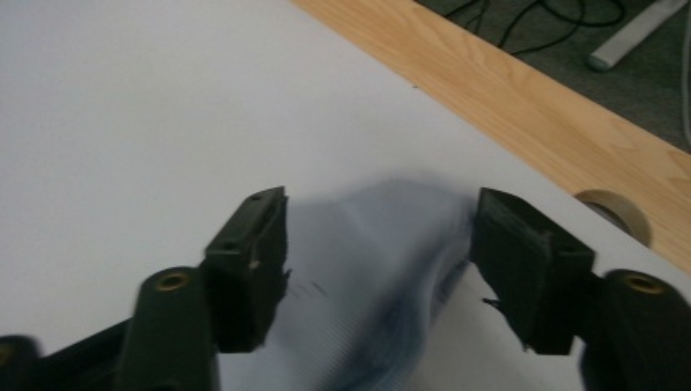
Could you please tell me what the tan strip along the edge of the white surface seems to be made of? It seems to be made of wood.
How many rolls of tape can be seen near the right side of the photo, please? There is one roll of tape.
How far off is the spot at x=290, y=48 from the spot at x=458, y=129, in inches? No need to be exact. 6 in
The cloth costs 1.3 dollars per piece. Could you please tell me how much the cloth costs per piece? 1.3 dollars
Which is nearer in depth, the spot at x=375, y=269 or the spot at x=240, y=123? the spot at x=375, y=269
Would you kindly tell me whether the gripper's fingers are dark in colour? Yes, they are.
